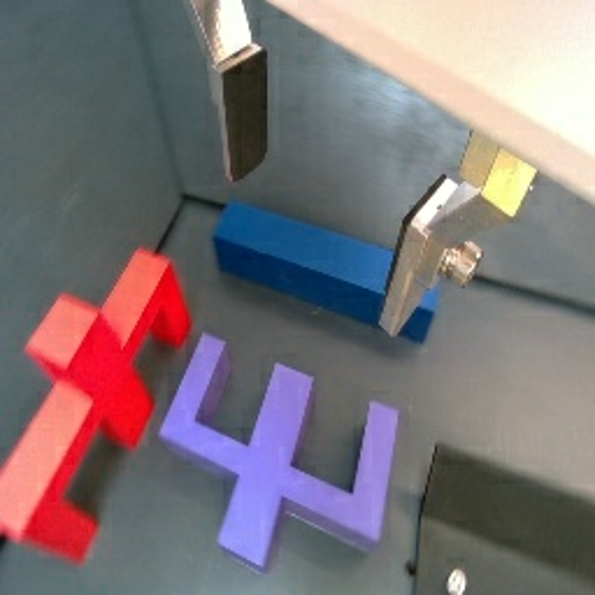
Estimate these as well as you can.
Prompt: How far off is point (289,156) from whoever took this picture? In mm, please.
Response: roughly 370 millimeters

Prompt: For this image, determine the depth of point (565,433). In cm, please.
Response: roughly 27.6 centimeters

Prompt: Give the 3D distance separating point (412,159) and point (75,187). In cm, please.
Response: roughly 30.5 centimeters

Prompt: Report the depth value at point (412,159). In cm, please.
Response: roughly 34.0 centimeters

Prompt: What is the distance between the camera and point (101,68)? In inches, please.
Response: roughly 13.6 inches

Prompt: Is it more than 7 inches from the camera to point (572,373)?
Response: yes

